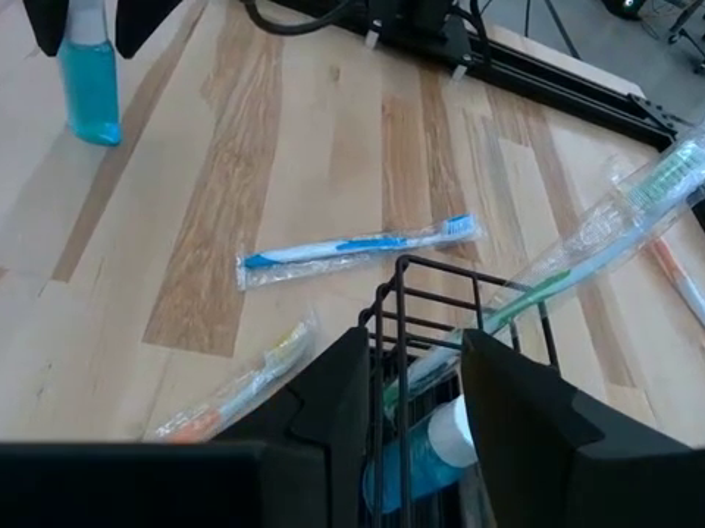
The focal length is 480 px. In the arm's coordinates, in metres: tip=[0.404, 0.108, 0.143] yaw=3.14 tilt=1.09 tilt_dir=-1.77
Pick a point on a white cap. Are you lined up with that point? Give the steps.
White cap: at (450, 433)
Going straight down, the gripper lands at: (279, 506)
Offset right in the image ≈ 0.041 m
Offset up in the image ≈ 0.006 m
Image right, in the arm's axes = (cos(yaw), sin(yaw)) = (cos(3.14), sin(3.14)) = (-1.000, 0.002)
Image up, in the arm's axes = (-sin(yaw), cos(yaw)) = (-0.002, -1.000)
Move = offset right · image right + offset up · image up = 0.041 · (-1.000, 0.002) + 0.006 · (-0.002, -1.000) = (-0.041, -0.006) m
Target = tip + move = (0.404, 0.108) + (-0.041, -0.006) = (0.363, 0.102) m
Distance to move = √((-0.041)² + (-0.006)²) = 0.041 m
Lined up (within 0.02 m)? 0.041 ≥ 0.02, so no
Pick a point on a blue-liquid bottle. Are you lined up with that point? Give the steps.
Blue-liquid bottle: at (87, 53)
Going straight down, the gripper lands at: (279, 506)
Offset right in the image ≈ -0.147 m
Offset up in the image ≈ 0.202 m
Image right, in the arm's axes = (cos(yaw), sin(yaw)) = (cos(3.14), sin(3.14)) = (-1.000, 0.002)
Image up, in the arm's axes = (-sin(yaw), cos(yaw)) = (-0.002, -1.000)
Move = offset right · image right + offset up · image up = -0.147 · (-1.000, 0.002) + 0.202 · (-0.002, -1.000) = (0.147, -0.202) m
Target = tip + move = (0.404, 0.108) + (0.147, -0.202) = (0.551, -0.094) m
Distance to move = √(0.147² + (-0.202)²) = 0.250 m
Lined up (within 0.02 m)? 0.250 ≥ 0.02, so no
